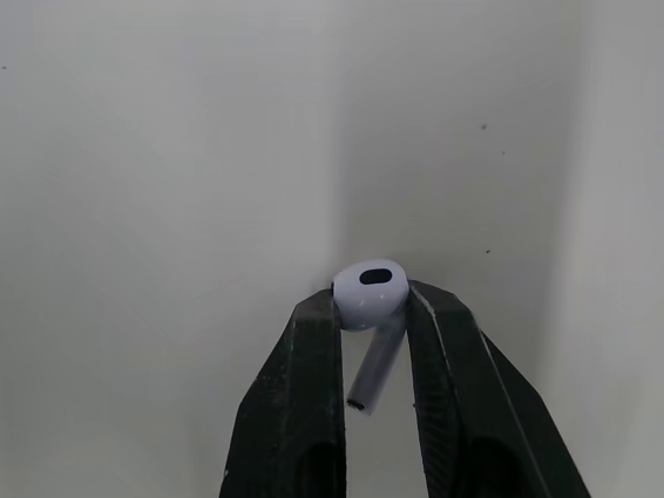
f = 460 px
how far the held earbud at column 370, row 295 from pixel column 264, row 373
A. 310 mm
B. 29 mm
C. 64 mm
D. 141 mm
B.
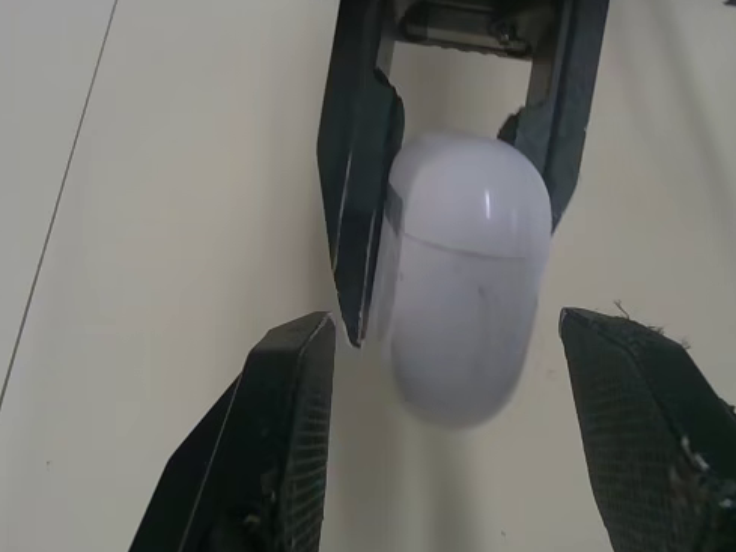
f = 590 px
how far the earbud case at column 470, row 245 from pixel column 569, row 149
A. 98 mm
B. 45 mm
B.
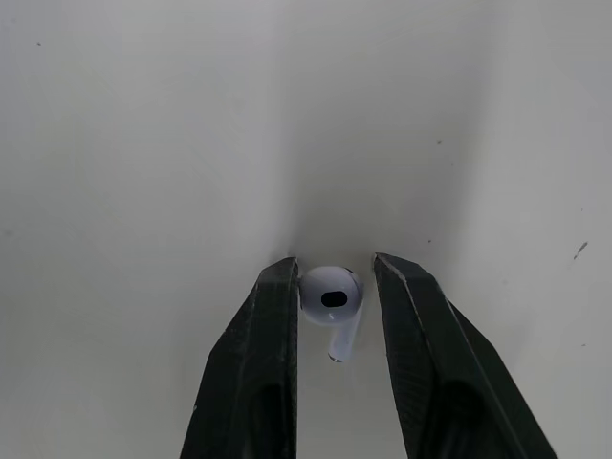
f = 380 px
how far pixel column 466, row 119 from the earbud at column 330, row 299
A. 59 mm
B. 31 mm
A.
